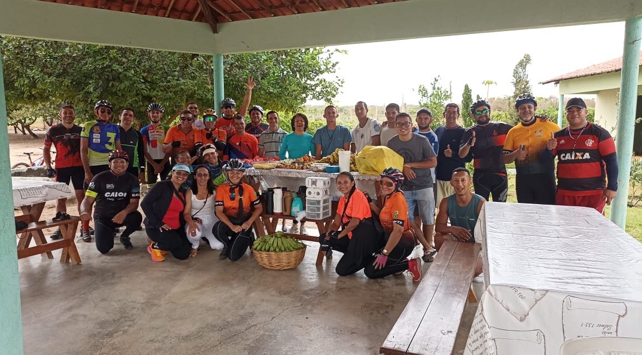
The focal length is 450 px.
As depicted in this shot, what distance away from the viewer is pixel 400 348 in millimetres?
2443

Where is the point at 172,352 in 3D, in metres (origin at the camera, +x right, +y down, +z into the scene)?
(-1.09, 1.29, 3.32)

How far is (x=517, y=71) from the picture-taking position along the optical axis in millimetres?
20188

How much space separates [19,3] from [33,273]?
3.63 metres

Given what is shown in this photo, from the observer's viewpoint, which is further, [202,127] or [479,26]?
[202,127]

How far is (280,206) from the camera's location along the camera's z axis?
5.60 m

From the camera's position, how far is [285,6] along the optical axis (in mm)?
7035

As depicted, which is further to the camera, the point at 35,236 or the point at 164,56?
the point at 164,56

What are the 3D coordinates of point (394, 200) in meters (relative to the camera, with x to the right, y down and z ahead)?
(0.75, 0.24, 4.62)

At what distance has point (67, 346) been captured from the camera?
3402 millimetres

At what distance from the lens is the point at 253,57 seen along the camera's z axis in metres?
10.7

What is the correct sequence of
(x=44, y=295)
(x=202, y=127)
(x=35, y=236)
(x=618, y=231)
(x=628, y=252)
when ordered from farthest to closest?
(x=202, y=127) → (x=35, y=236) → (x=44, y=295) → (x=618, y=231) → (x=628, y=252)

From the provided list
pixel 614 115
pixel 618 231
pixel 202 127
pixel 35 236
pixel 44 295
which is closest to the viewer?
pixel 618 231

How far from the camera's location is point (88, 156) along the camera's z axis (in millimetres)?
6219

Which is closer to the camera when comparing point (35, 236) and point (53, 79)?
point (35, 236)

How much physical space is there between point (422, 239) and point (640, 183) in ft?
22.4

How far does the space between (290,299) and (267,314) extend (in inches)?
14.8

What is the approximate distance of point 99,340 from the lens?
138 inches

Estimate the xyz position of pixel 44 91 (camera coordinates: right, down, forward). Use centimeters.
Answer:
(-596, -186, 973)

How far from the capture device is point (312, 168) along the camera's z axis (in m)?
5.48

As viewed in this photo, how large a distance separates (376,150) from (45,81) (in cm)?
712

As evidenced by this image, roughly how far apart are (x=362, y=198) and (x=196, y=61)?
22.4 ft

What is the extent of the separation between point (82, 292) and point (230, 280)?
4.71 ft
